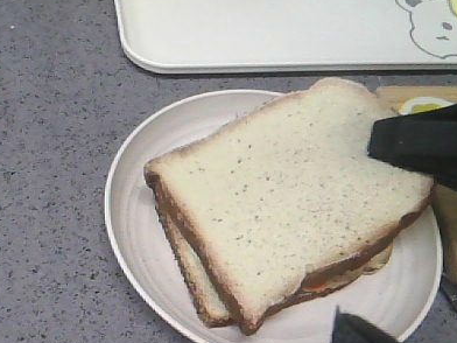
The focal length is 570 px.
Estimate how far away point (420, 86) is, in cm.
43.1
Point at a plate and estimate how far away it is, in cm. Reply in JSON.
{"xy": [392, 298], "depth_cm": 33.3}
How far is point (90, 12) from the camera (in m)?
0.46
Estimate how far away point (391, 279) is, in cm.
34.1
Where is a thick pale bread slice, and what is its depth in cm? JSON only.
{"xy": [283, 205], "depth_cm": 31.3}
